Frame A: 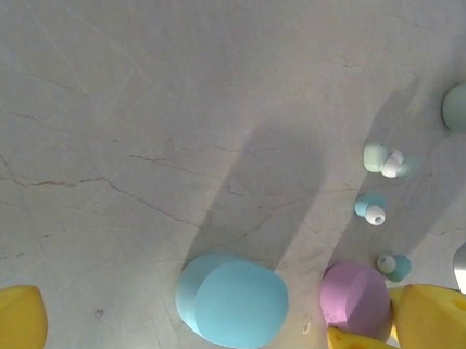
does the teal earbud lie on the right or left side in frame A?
right
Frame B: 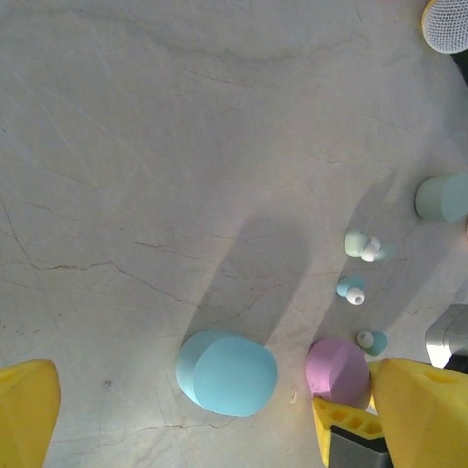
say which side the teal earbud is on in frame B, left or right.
right
